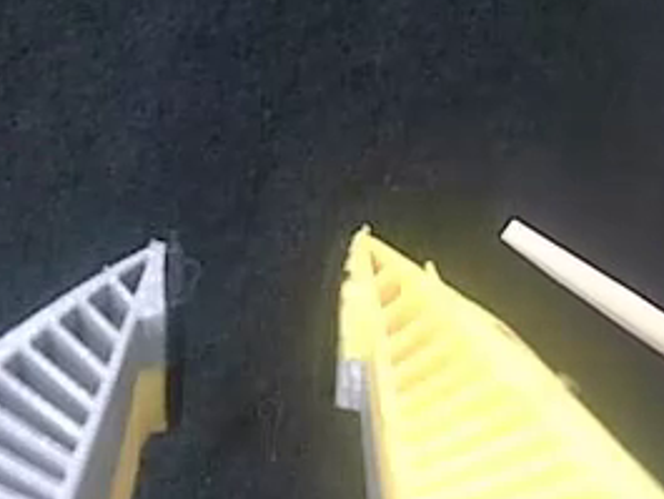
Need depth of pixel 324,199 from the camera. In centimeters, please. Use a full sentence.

Pixel 324,199 lies at roughly 19.4 cm from the camera.

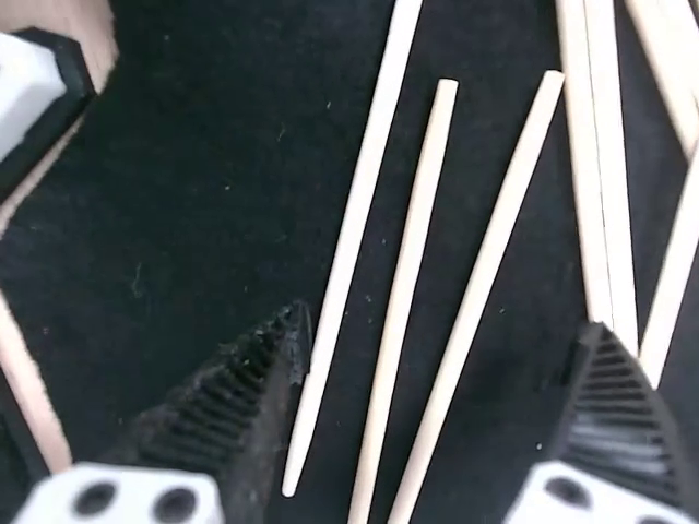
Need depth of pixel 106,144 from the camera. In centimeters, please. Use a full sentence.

Pixel 106,144 lies at roughly 11.8 cm from the camera.

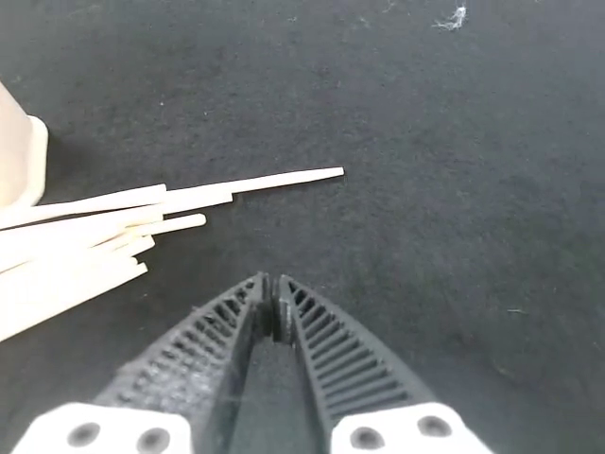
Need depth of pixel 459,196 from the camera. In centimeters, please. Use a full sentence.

Pixel 459,196 lies at roughly 20.3 cm from the camera.

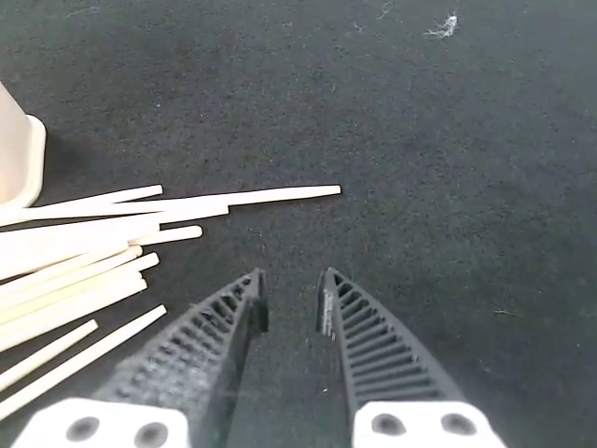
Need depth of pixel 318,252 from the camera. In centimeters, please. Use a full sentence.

Pixel 318,252 lies at roughly 19.6 cm from the camera.

